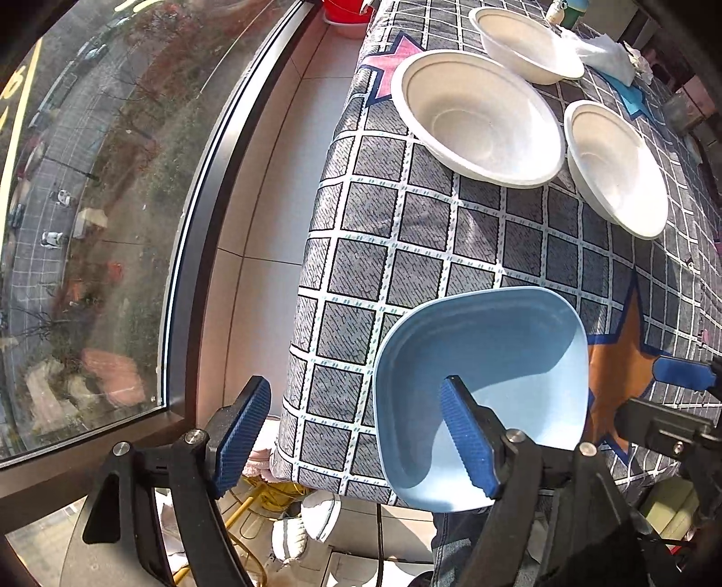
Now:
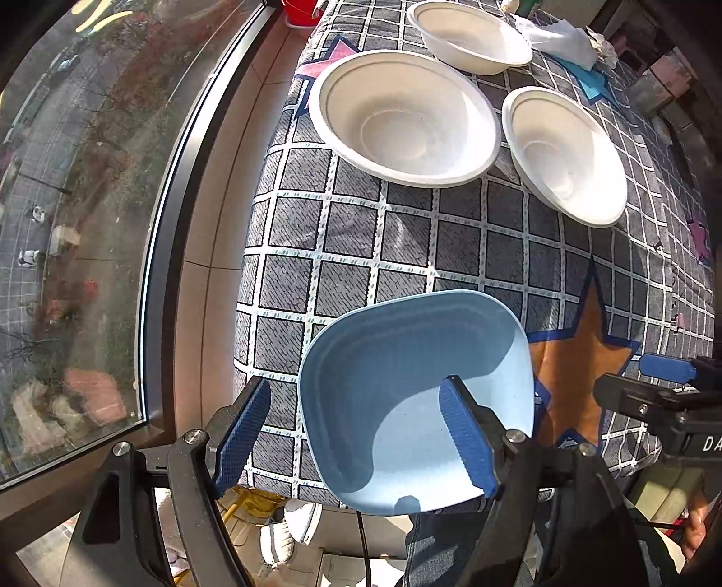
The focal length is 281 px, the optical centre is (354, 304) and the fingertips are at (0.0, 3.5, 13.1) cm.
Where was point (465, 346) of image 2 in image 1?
[530, 343]
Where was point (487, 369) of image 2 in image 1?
[546, 367]
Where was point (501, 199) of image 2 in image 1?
[559, 205]
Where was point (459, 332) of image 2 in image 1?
[525, 328]
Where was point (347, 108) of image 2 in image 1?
[421, 101]
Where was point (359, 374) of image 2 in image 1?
[429, 366]
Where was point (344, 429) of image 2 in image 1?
[410, 423]
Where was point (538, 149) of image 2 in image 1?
[589, 160]
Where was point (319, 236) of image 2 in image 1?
[394, 224]
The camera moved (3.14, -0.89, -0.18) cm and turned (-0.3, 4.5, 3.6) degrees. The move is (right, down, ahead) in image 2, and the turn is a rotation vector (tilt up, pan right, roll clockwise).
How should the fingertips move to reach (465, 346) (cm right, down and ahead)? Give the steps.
Match in image 1: (530, 343)
Lens distortion: too large to triangulate
Depth ≈ 16.5 cm
Right of the camera ≈ 7.0 cm
Down from the camera ≈ 2.7 cm
Offset = (right, down, depth) - fingertips = (7.0, 2.7, 16.5) - (0.0, 3.5, 13.1) = (7.0, -0.8, 3.4) cm
Would the fingertips close on that exact spot? no
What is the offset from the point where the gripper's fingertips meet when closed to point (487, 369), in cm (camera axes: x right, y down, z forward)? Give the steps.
Match in image 1: (546, 367)
Lens distortion: too large to triangulate
Depth ≈ 16.1 cm
Right of the camera ≈ 8.5 cm
Down from the camera ≈ 4.2 cm
Offset = (right, down, depth) - fingertips = (8.5, 4.2, 16.1) - (0.0, 3.5, 13.1) = (8.5, 0.7, 3.0) cm
Would the fingertips close on that exact spot? no
